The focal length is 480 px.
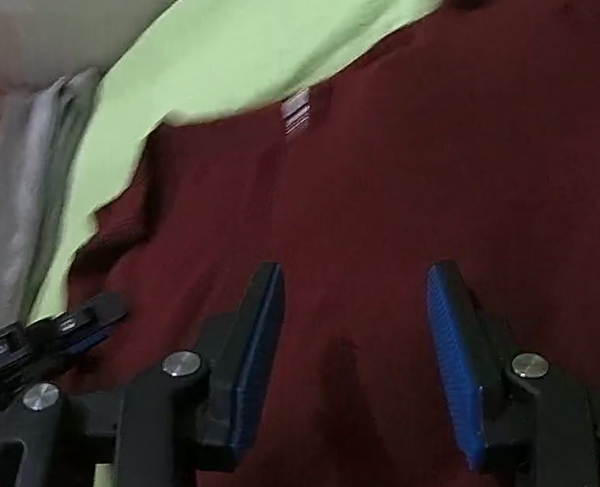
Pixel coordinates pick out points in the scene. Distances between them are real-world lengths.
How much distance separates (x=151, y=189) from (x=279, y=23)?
160 mm

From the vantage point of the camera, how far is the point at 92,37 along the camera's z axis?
59.3cm

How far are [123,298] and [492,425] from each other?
9.97 inches

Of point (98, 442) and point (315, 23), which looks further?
point (315, 23)

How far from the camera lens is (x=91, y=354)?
276 mm

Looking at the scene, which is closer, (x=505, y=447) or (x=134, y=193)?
(x=505, y=447)

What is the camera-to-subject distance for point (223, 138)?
0.272 meters

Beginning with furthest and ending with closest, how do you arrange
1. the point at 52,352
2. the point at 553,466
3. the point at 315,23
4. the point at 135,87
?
1. the point at 135,87
2. the point at 315,23
3. the point at 52,352
4. the point at 553,466

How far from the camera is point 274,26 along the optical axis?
1.127ft

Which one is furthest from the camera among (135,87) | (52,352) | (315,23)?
(135,87)

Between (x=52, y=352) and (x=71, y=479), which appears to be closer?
(x=71, y=479)

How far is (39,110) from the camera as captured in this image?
2.227ft

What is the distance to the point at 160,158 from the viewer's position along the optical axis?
0.313 meters

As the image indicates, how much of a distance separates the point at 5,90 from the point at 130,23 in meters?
0.397

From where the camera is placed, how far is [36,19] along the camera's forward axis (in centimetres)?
57.3

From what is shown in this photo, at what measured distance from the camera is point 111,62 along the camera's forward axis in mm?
631

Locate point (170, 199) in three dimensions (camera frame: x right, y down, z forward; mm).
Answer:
(-80, -25, 291)

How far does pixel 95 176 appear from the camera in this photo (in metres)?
0.537

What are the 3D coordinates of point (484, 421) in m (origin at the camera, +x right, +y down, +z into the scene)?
(0.029, 0.030, 0.070)

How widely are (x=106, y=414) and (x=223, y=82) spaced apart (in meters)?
0.339

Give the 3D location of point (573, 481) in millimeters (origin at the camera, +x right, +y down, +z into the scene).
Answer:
(35, 35, 53)
